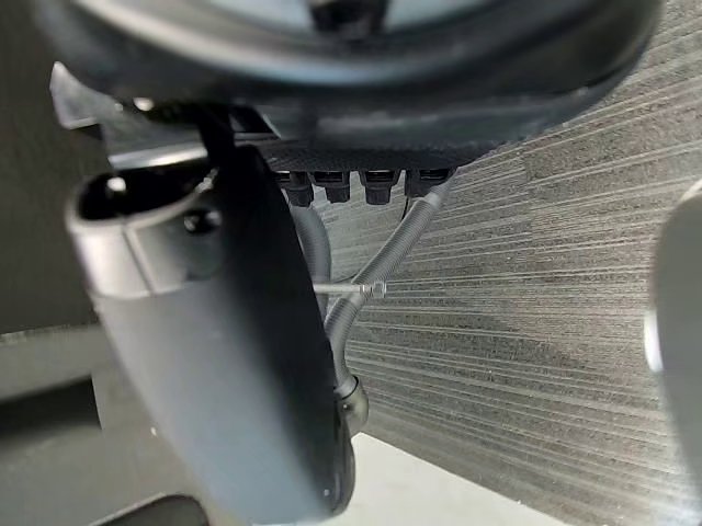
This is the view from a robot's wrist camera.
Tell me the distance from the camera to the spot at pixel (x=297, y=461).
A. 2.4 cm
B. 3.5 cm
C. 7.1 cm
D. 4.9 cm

C

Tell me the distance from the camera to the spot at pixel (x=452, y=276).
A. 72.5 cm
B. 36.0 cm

A

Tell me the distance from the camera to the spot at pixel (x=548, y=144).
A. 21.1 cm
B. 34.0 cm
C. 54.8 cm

C

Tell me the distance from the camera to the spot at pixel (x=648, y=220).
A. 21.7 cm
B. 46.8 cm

B

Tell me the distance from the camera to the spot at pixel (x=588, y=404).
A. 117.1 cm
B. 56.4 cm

B

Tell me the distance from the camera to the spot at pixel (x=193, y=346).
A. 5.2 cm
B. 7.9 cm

A

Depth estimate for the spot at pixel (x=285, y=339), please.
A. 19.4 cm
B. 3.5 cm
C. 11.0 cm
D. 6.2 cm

D

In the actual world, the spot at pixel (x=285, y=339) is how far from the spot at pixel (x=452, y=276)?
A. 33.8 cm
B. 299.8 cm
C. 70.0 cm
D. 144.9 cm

C

